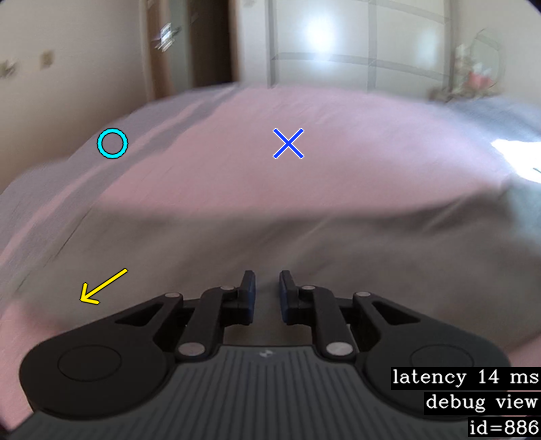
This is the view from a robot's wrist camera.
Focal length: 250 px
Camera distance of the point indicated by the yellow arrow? 0.151 metres from the camera.
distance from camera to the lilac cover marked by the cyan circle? It's 0.501 metres away.
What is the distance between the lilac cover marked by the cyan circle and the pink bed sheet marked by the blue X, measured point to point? About 0.411 metres apart.
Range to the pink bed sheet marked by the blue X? 0.462 metres from the camera.
